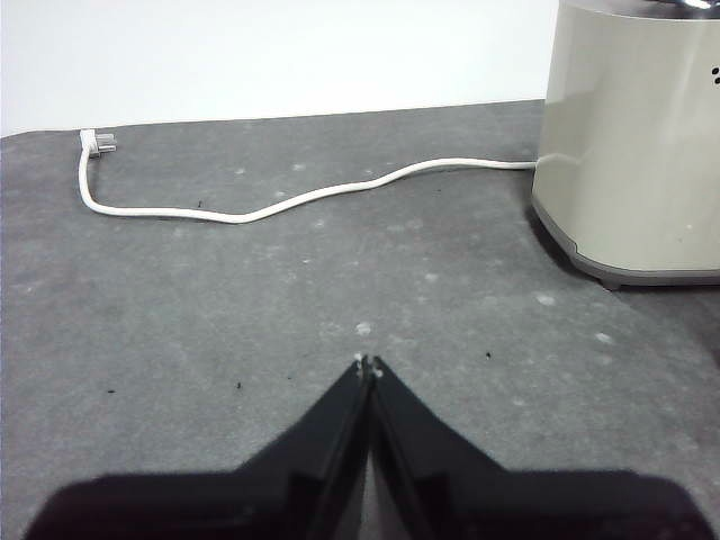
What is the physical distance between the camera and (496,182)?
0.504 meters

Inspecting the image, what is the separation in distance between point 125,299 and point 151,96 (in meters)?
0.419

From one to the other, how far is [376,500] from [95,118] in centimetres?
65.8

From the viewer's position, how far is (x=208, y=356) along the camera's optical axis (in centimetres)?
30.7

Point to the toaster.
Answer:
(636, 147)

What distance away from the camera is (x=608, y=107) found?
11.67 inches

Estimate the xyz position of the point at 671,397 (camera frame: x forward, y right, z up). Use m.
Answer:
(0.270, 0.159, -0.067)

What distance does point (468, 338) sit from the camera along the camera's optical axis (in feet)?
1.028

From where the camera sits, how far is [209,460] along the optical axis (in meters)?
0.247

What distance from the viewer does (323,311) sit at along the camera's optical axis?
1.118 ft

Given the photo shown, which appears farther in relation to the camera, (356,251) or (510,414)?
(356,251)

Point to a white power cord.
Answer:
(273,208)

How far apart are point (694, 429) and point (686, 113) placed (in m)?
0.163

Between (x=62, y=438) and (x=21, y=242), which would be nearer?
(x=62, y=438)

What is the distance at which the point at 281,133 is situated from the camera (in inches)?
25.49

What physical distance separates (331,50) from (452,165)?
0.258m

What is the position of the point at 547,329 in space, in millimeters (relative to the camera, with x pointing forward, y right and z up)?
(318, 111, -36)

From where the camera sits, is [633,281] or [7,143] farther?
[7,143]

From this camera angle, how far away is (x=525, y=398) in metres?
0.272
